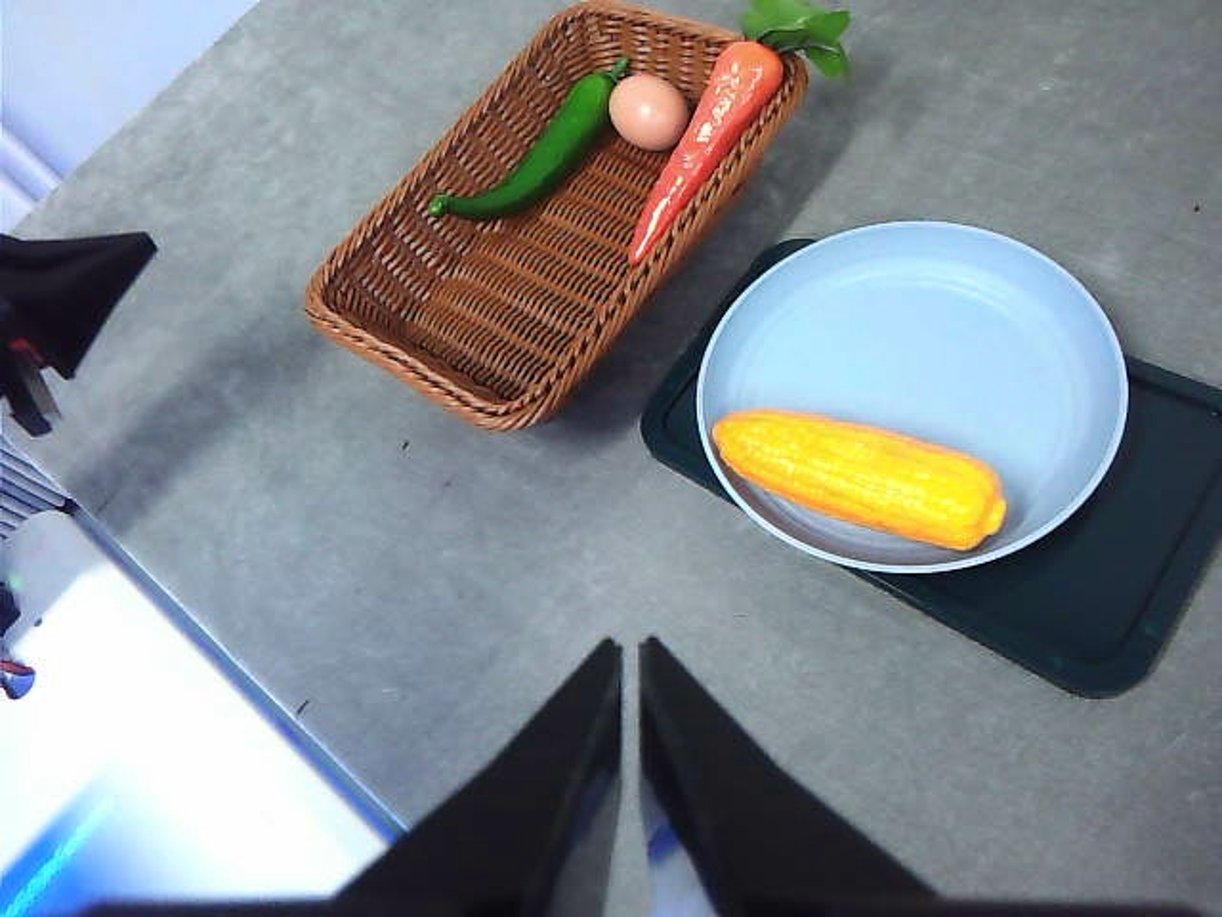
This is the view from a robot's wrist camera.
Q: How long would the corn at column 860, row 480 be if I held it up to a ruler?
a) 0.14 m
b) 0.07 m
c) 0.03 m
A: a
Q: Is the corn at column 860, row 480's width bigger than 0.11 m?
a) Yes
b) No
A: b
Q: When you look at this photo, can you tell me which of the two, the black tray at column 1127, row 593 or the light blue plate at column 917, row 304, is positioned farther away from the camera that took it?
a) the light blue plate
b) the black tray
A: a
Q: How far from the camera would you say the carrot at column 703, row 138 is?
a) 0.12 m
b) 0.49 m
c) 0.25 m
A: b
